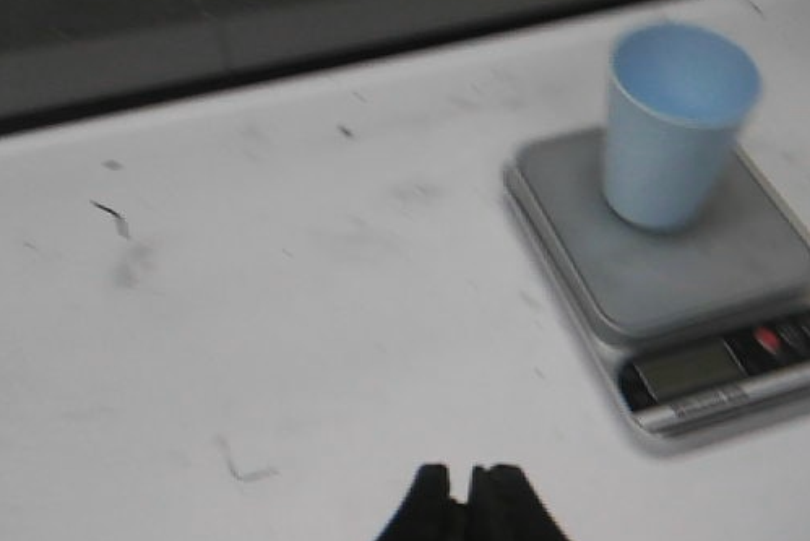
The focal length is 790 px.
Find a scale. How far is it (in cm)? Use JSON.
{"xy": [710, 322], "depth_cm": 42.7}
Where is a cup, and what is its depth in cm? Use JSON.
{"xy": [684, 85], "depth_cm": 42.7}
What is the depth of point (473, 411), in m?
0.418
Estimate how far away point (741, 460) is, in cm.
41.2
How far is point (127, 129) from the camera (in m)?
0.521
